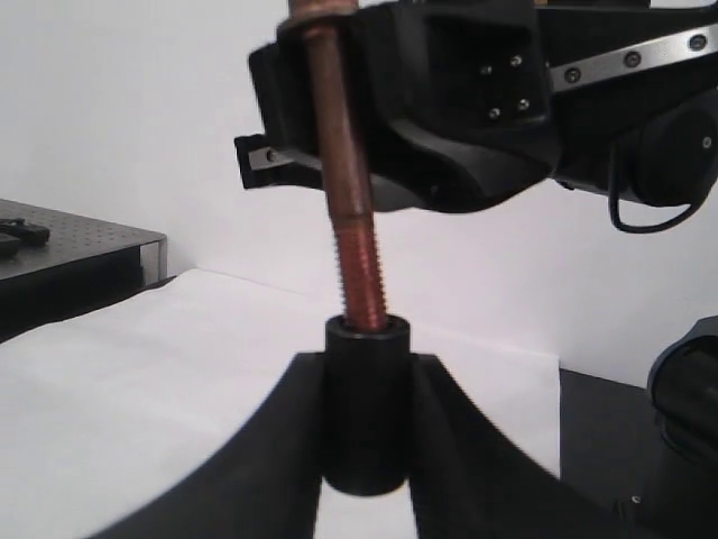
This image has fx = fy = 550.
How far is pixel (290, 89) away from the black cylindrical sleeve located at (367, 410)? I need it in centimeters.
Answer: 6.6 cm.
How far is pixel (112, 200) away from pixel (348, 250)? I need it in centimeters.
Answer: 92.0 cm.
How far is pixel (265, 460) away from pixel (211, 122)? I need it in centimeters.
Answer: 82.2 cm.
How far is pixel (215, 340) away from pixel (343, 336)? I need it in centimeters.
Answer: 61.7 cm.
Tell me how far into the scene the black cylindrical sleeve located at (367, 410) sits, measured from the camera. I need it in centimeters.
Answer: 10.5 cm.
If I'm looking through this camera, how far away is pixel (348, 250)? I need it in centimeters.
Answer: 10.9 cm.
